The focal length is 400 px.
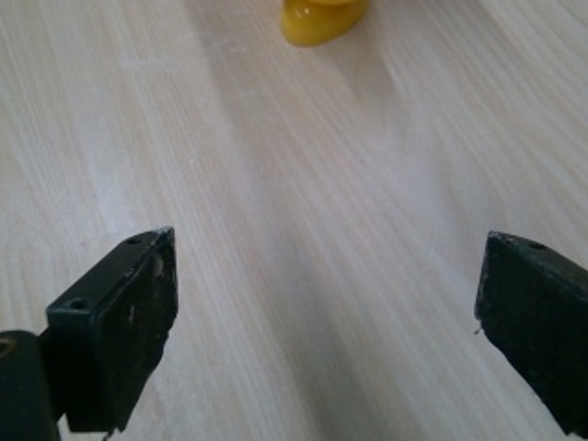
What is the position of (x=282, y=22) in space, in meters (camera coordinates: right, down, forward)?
(-0.006, -0.098, 0.198)

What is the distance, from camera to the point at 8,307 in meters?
0.166

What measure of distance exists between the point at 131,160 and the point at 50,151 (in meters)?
0.041

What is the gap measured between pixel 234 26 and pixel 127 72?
2.36 inches

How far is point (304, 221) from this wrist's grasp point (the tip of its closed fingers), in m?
0.061

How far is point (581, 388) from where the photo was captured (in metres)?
0.067

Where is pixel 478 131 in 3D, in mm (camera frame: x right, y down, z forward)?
(84, -41, 182)

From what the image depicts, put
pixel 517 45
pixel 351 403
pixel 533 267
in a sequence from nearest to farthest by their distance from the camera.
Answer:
1. pixel 533 267
2. pixel 351 403
3. pixel 517 45

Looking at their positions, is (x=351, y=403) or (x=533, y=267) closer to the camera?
(x=533, y=267)

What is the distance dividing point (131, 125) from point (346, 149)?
0.104 metres

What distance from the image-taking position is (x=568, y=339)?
7.0 cm

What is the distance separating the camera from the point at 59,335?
63 millimetres

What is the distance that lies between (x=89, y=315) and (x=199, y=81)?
161 millimetres

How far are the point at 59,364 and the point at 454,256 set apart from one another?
0.146 meters

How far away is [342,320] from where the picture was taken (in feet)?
0.522

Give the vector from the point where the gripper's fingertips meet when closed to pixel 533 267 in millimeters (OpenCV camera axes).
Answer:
(40, 1, -34)

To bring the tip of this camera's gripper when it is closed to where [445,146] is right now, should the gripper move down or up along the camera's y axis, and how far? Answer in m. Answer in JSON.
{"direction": "up", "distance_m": 0.042}

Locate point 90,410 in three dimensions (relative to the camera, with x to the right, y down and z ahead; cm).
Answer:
(-3.5, 3.2, 6.7)

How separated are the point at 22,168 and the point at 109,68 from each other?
0.065 metres

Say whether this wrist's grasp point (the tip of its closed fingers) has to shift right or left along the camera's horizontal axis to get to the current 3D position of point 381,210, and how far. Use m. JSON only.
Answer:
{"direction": "right", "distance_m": 0.031}

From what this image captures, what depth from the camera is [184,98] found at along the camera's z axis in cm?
19.5

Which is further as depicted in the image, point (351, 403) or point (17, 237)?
point (17, 237)

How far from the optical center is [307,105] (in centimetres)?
19.0

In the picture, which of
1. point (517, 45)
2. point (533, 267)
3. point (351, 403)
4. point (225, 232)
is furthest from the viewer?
point (517, 45)

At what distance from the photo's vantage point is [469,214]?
6.71 inches

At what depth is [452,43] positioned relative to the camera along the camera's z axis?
0.650 feet

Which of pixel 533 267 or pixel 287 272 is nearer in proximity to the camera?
pixel 533 267
